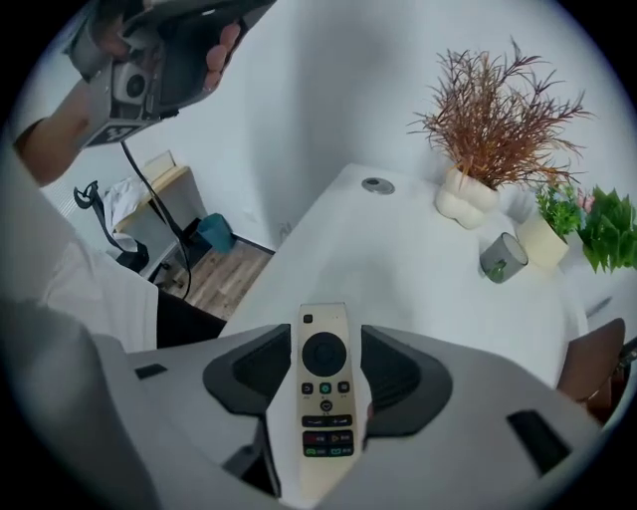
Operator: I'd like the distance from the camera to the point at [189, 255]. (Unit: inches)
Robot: 50.8
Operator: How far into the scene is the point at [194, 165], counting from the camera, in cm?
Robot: 76.7
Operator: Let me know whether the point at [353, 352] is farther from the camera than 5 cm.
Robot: Yes
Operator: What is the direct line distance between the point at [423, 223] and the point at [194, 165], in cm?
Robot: 129.5
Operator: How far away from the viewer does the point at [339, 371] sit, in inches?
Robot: 3.8
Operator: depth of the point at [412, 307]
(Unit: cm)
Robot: 14.0
